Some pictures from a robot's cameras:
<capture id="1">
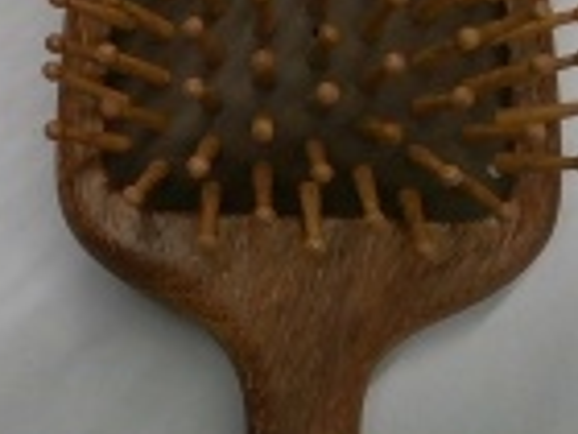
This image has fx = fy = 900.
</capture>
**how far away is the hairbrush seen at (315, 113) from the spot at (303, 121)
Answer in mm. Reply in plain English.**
Best guess: 2 millimetres.

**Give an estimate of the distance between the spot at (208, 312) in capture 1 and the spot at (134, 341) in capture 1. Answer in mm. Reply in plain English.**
I'd say 20 millimetres.

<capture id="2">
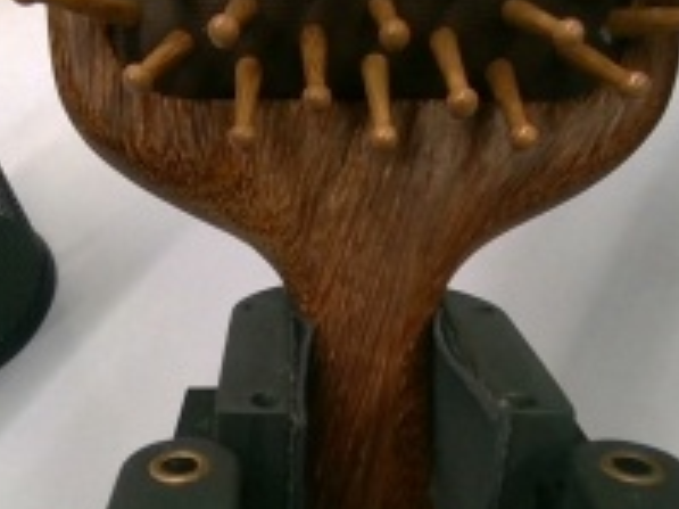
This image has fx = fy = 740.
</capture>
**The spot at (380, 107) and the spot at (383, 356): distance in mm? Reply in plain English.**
Approximately 28 millimetres.

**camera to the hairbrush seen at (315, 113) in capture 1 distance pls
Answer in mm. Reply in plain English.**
Close to 139 millimetres.

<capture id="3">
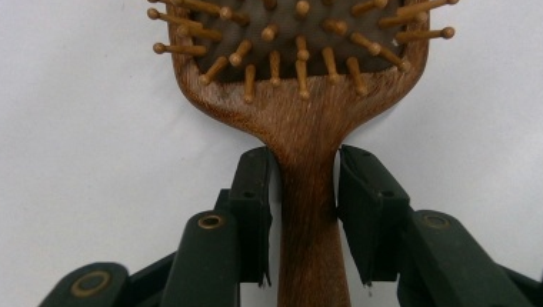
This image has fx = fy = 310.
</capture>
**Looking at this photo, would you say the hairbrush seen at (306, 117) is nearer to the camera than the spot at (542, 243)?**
Yep

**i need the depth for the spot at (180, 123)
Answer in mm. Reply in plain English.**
Maybe 116 millimetres.

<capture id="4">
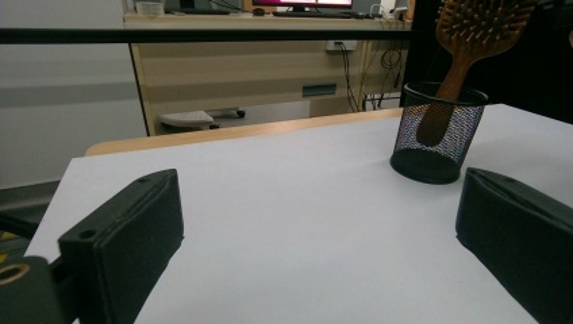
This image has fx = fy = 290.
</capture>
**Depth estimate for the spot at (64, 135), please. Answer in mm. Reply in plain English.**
It's about 1174 millimetres away.

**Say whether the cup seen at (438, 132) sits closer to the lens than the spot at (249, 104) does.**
Yep

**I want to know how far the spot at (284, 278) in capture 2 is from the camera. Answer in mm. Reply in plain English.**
It's about 87 millimetres away.

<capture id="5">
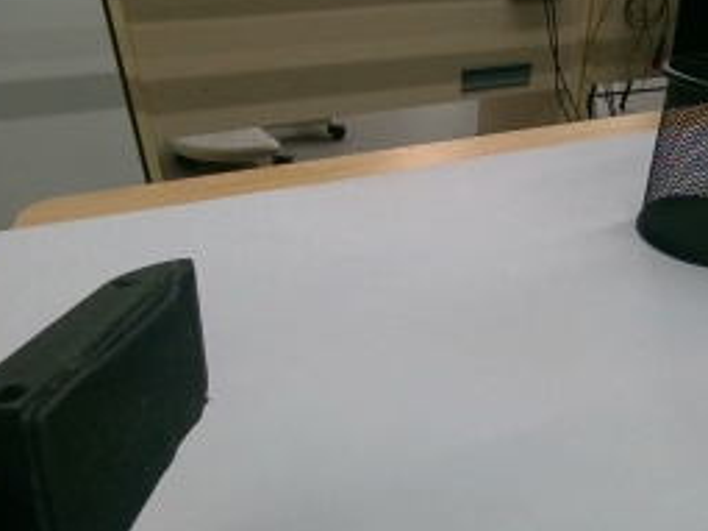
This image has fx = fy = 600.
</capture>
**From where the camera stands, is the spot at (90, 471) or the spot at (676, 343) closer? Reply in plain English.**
The spot at (90, 471) is the nearer one.

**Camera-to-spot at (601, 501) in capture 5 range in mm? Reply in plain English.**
Estimated at 196 millimetres.

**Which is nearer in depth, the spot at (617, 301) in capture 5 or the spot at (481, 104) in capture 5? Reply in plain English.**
It looks like the spot at (617, 301) in capture 5 is nearer.

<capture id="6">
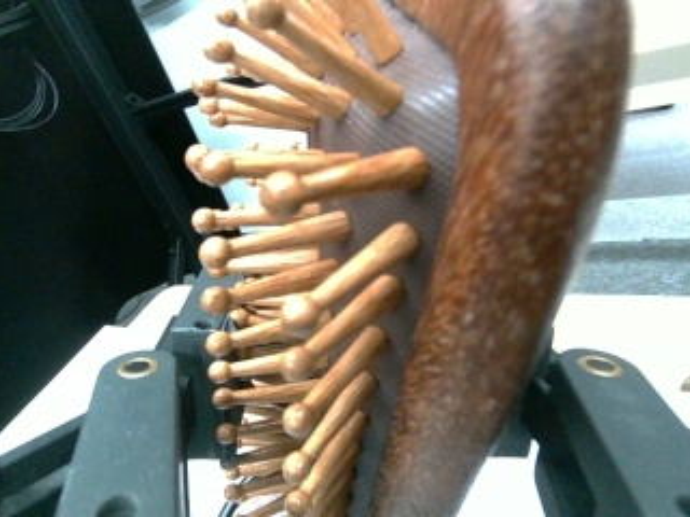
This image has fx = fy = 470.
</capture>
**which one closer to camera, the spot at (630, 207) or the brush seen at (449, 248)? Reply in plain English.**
The brush seen at (449, 248), it seems.

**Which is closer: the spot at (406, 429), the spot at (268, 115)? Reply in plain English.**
The spot at (406, 429) is closer to the camera.

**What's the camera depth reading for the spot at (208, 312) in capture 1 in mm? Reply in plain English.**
About 139 millimetres.

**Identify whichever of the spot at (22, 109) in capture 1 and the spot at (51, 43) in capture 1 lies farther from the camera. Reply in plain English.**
The spot at (22, 109) in capture 1, by depth.

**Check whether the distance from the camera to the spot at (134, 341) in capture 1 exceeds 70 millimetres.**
Yep

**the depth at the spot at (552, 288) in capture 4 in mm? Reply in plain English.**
68 millimetres, roughly.

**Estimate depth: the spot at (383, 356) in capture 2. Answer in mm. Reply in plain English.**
Roughly 86 millimetres.

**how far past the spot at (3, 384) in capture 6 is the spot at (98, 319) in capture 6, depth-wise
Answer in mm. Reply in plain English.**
216 millimetres behind.

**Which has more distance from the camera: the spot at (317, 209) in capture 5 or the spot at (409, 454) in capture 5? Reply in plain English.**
The spot at (317, 209) in capture 5 is deeper.

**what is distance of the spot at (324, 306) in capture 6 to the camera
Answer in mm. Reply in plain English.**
67 millimetres or so.

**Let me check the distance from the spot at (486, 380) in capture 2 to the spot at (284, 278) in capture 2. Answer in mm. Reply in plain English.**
Around 26 millimetres.

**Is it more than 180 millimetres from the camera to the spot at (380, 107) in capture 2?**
Nope

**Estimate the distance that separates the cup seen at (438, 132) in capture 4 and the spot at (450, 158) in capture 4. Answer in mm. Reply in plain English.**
Somewhere around 36 millimetres.

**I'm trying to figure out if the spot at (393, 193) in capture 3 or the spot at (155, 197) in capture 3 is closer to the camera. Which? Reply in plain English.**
The spot at (393, 193) in capture 3 is closest.

